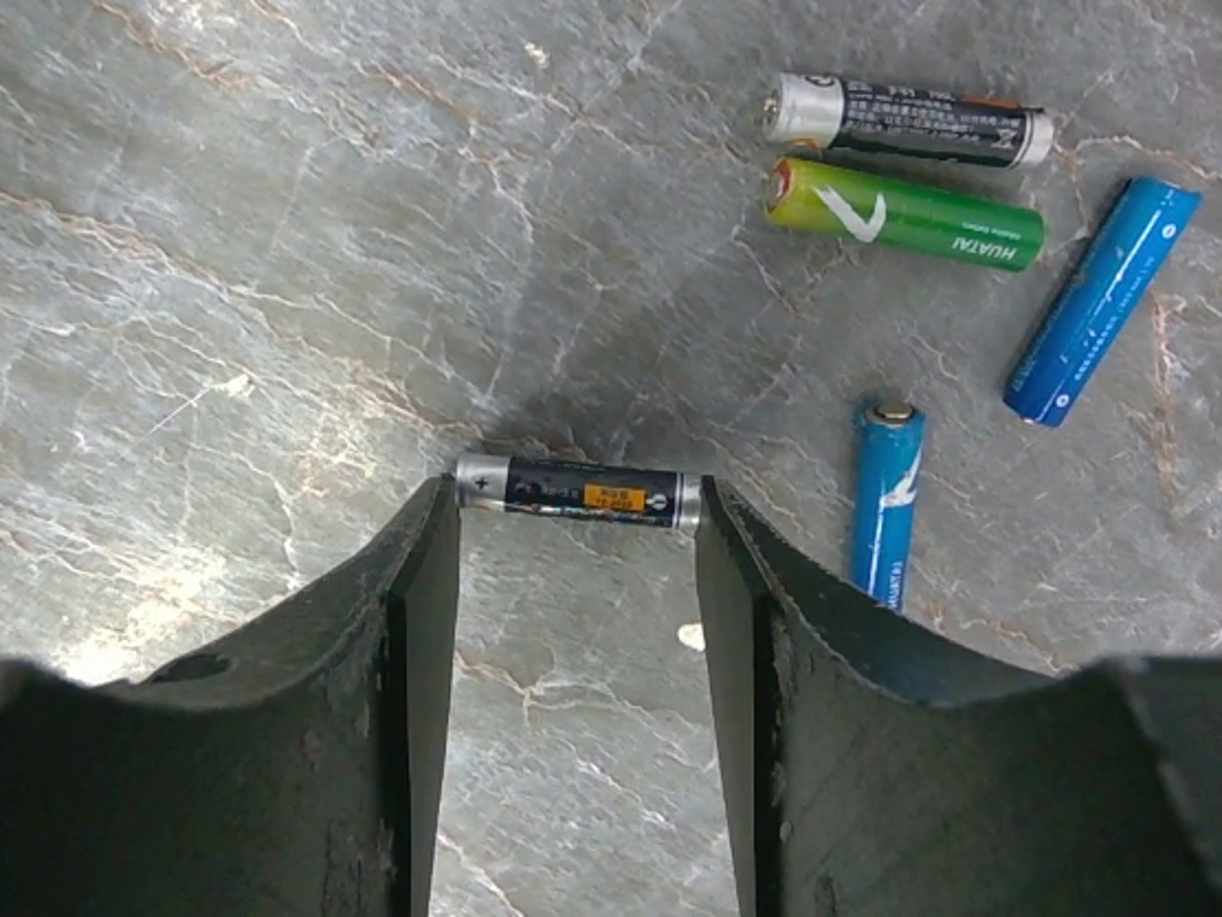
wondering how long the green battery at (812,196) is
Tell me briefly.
It comes to about 4.4 cm.

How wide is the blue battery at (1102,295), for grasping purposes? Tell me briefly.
About 1.0 cm across.

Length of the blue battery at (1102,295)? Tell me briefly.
4.2 cm.

